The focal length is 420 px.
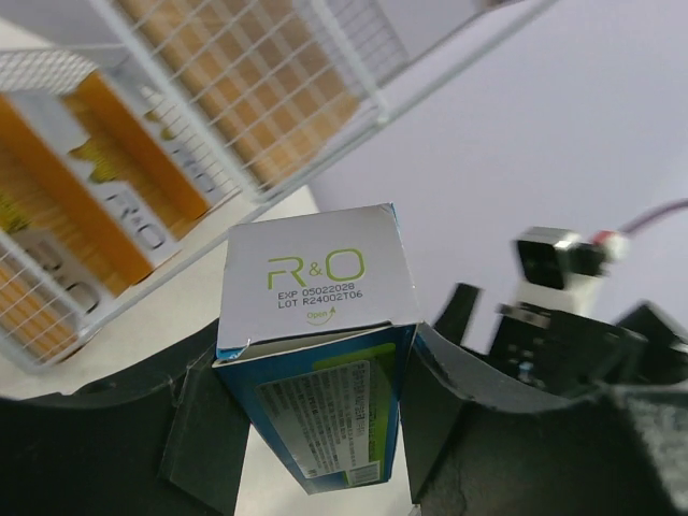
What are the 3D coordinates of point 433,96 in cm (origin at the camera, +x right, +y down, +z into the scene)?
(18.6, -33.6, 85.0)

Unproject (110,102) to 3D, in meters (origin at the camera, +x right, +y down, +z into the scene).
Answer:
(-0.250, -0.173, 0.451)

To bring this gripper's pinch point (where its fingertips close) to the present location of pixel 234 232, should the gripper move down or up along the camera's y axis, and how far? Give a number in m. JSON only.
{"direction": "up", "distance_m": 0.026}

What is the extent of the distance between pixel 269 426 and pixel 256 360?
0.04m

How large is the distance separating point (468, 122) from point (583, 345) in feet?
2.13

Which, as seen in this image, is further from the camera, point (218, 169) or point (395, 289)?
point (218, 169)

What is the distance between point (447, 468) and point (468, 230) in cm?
77.8

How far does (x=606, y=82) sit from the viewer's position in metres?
0.72

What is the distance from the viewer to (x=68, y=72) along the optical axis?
464 mm

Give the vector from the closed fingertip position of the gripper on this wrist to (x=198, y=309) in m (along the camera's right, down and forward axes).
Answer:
(-0.157, 0.035, 0.328)

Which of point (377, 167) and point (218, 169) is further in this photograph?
point (377, 167)

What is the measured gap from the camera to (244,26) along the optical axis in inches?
7.21

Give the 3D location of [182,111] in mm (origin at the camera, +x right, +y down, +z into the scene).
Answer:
(-76, -72, 199)

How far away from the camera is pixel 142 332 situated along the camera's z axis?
40.1 cm

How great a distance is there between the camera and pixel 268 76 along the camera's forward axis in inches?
7.50

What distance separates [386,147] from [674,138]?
496 millimetres

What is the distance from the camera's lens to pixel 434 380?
8.2 cm

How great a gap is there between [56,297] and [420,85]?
79.0 centimetres

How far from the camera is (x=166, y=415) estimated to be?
60 mm

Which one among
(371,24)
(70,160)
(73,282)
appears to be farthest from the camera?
(371,24)

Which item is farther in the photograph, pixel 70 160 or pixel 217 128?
pixel 70 160

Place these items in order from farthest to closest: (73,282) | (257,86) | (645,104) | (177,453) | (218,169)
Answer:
(645,104), (218,169), (73,282), (257,86), (177,453)

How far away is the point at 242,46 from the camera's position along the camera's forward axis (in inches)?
7.36

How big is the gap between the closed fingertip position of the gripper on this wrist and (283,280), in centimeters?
4.4

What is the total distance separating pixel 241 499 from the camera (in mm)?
407

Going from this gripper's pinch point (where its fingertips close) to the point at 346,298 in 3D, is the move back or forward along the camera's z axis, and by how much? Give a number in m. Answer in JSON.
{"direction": "back", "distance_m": 0.045}

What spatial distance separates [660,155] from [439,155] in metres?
0.37
